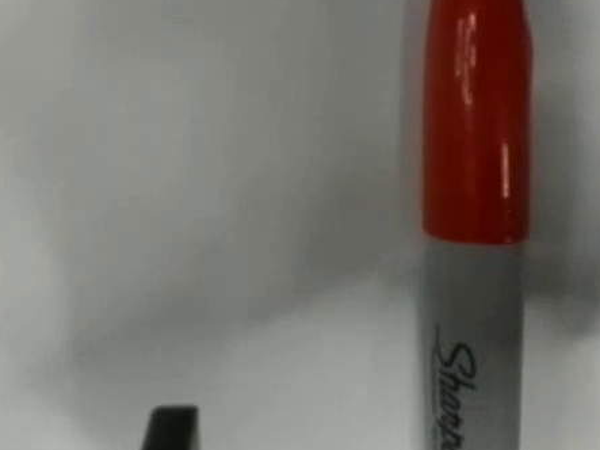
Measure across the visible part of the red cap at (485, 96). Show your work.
True size ≈ 1.9 cm
Endpoints: (424, 95), (530, 97)
Size in pixels = √((530 − 424)² + (97 − 95)²) = 106 px
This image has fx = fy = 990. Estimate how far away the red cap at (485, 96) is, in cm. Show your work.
Distance from the camera = focal length × true size / size in pixels = 990 × 1.9 / 106 = 17.7 cm
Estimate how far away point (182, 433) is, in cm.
14.4
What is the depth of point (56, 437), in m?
0.214
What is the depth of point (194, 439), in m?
0.146
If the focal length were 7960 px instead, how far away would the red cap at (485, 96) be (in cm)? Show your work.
Distance from the camera = focal length × true size / size in pixels = 7960 × 1.9 / 106 = 142.7 cm
